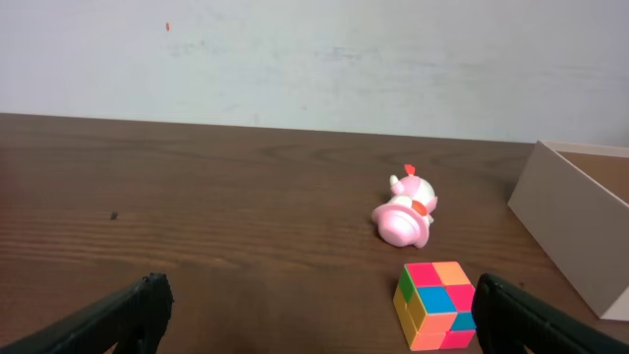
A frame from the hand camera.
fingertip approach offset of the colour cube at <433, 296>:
11 centimetres
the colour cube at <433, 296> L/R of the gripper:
Right
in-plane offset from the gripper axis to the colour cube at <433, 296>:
Right: 9 centimetres, down: 12 centimetres
